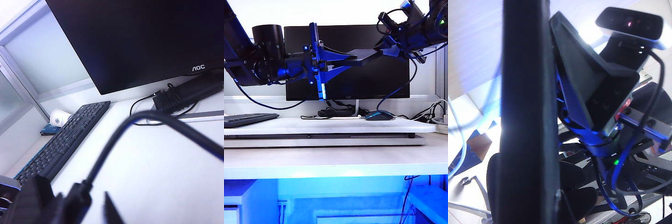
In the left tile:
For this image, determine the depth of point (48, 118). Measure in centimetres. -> 97.4
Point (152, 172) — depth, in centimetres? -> 38.3
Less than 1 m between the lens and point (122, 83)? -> yes
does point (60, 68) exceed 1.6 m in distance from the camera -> no
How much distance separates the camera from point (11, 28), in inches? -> 28.5
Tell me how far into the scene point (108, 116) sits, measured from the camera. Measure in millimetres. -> 653
